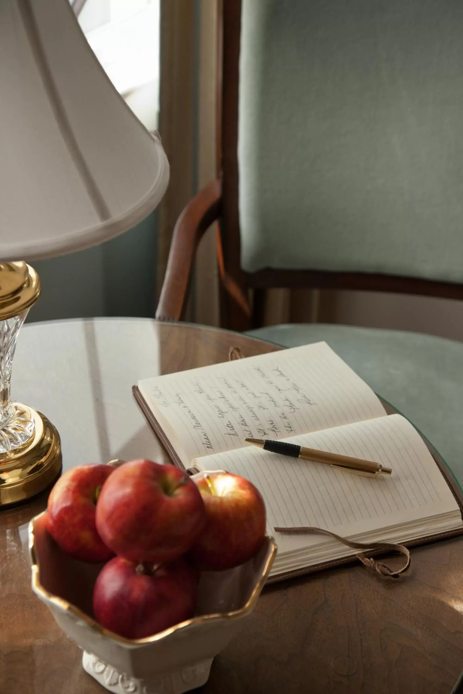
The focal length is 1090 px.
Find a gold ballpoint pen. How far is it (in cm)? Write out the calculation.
Location: (322, 456)
Endpoints: (245, 440), (391, 473)
Apparent size = √((391 − 245)² + (473 − 440)²) = 150 px
Actual size ≈ 13.6 cm
Distance = focal length × actual size ÷ apparent size = 1090 × 13.6 ÷ 150 = 98.8 cm
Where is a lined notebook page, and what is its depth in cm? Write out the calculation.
Location: (257, 400)
Endpoints: (153, 413), (367, 386)
Apparent size = √((367 − 153)² + (413 − 386)²) = 216 px
Actual size ≈ 21.9 cm
Distance = focal length × actual size ÷ apparent size = 1090 × 21.9 ÷ 216 = 110.5 cm
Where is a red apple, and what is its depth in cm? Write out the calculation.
Location: (149, 511)
Endpoints: (96, 506), (203, 518)
Apparent size = √((203 − 96)² + (518 − 506)²) = 108 px
Actual size ≈ 7.3 cm
Distance = focal length × actual size ÷ apparent size = 1090 × 7.3 ÷ 108 = 73.7 cm
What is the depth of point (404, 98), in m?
1.493
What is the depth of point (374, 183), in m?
1.554
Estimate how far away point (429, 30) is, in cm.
143.9
